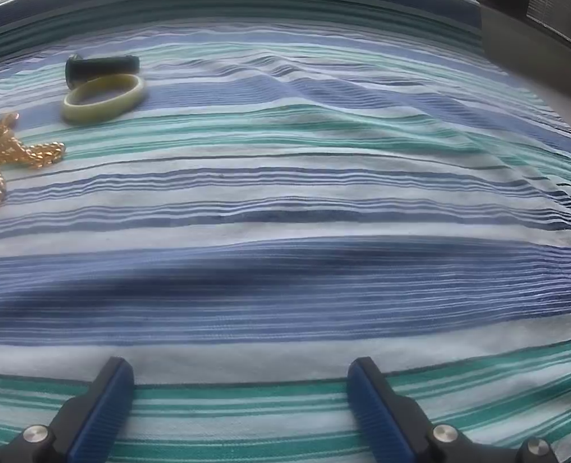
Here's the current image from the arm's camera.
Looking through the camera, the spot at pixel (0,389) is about 3.7in away.
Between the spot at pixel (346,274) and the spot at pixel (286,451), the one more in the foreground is the spot at pixel (286,451).
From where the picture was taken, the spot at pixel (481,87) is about 15.4in away.
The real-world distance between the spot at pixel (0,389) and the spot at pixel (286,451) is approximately 4.4in.
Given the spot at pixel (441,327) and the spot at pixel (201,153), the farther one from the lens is the spot at pixel (201,153).
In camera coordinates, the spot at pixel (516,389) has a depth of 4.6in.
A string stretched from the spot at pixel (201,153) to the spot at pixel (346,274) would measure 4.6in.
